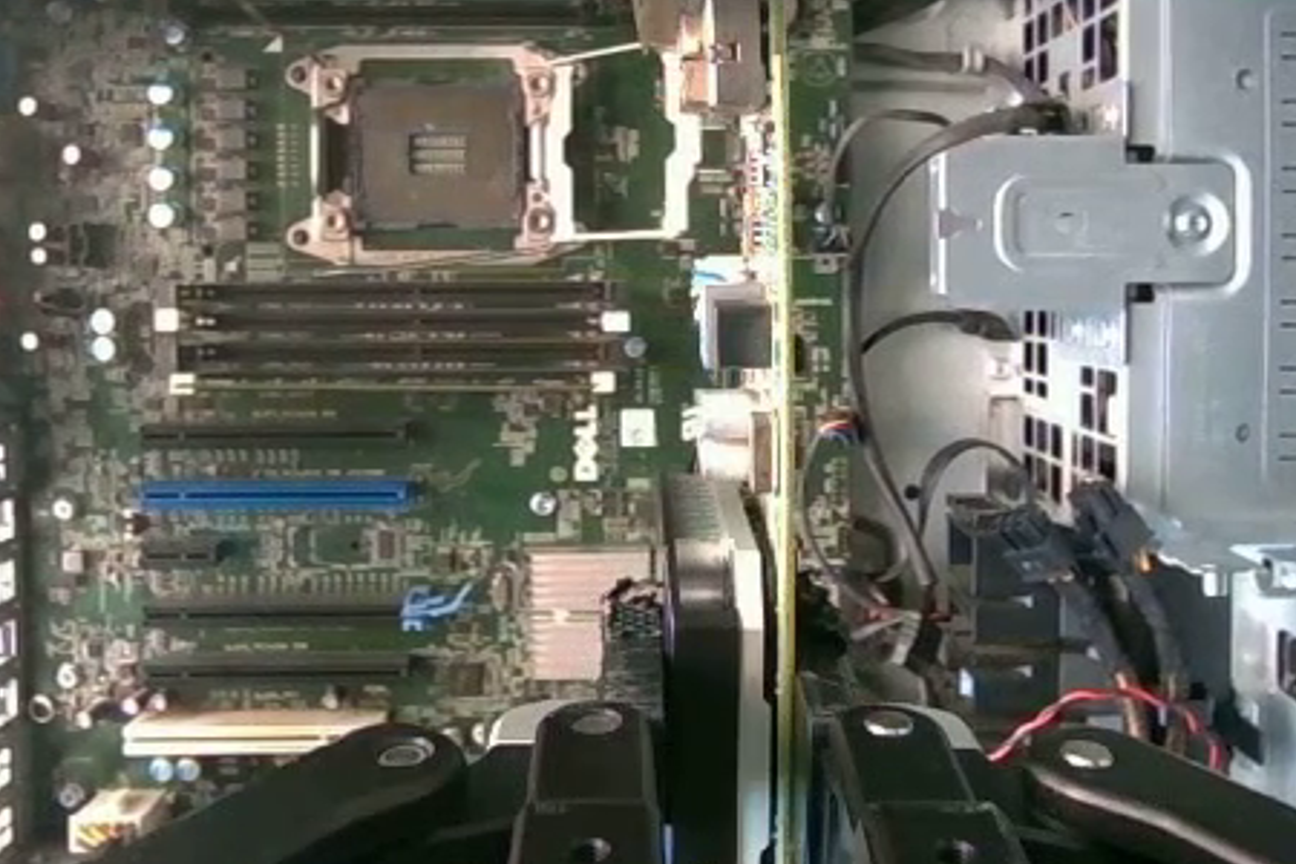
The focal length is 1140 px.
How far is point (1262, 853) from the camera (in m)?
0.087
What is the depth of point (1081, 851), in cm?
9.5
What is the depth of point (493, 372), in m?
0.388
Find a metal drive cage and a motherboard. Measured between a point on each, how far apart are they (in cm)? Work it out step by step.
Metal drive cage: pixel (1225, 226), depth ≈ 31.9 cm
Motherboard: pixel (413, 344), depth ≈ 38.6 cm
Gap in the image plane ≈ 24.7 cm
Depth gap = 38.6 - 31.9 = 6.7 cm
Distance = sqrt(gap in the image plane^2 + depth gap^2) = sqrt(24.7^2 + 6.7^2) = 25.6 cm
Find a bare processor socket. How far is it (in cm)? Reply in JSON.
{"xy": [444, 145], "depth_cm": 38.7}
